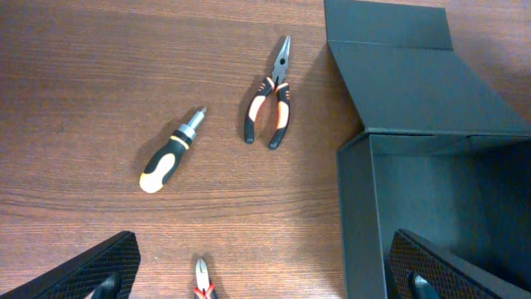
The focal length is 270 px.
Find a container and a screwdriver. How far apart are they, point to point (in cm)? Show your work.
Container: pixel (431, 83), depth ≈ 34.4 cm
Screwdriver: pixel (170, 151), depth ≈ 29.7 cm
Offset across the image ≈ 33.1 cm
Depth offset = 34.4 - 29.7 = 4.7 cm
Distance = sqrt(offset across the image^2 + depth offset^2) = sqrt(33.1^2 + 4.7^2) = 33.4 cm
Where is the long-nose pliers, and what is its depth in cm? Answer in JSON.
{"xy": [283, 111], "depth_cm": 33.6}
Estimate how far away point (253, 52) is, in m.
0.373
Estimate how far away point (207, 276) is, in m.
0.288
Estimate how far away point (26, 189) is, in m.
0.296
